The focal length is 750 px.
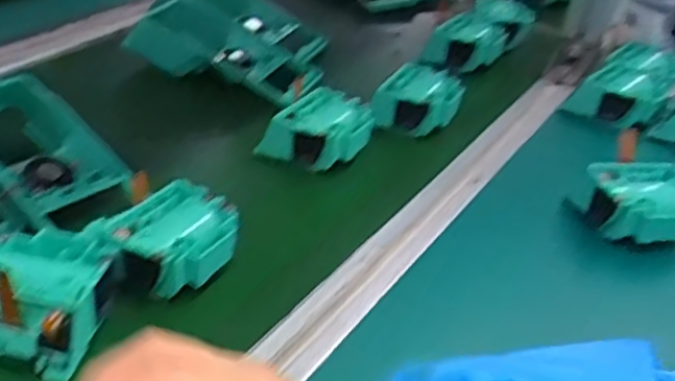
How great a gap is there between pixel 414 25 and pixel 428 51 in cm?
3.9

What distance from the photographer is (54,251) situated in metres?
0.439

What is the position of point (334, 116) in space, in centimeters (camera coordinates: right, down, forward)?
(-0.3, -6.3, 63.7)

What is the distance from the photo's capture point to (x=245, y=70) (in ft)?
2.384

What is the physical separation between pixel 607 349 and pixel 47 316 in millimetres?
287

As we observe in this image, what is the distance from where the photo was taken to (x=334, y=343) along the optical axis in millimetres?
455

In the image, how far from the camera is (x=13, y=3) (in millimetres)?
892

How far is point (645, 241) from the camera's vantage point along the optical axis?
55.3 cm

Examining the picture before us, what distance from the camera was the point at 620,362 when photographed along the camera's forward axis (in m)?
0.352

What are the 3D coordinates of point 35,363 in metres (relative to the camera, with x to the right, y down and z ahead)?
(-0.162, 0.093, 0.395)

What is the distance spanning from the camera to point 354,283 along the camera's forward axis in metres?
0.495

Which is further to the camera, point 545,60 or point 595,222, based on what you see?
point 545,60

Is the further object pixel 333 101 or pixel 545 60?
pixel 545 60

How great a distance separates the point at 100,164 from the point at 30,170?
0.165ft

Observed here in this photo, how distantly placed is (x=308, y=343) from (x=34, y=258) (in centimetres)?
16.9

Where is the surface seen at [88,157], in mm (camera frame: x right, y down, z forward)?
(-185, -25, 550)

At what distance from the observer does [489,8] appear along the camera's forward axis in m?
0.861

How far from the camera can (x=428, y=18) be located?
3.059 feet

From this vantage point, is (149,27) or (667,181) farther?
(149,27)

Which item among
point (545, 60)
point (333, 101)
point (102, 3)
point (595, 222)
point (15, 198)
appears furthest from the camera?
point (102, 3)

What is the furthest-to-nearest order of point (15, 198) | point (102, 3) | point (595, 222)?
1. point (102, 3)
2. point (595, 222)
3. point (15, 198)

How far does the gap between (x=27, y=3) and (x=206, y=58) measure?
314 mm

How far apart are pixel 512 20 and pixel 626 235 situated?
14.41 inches
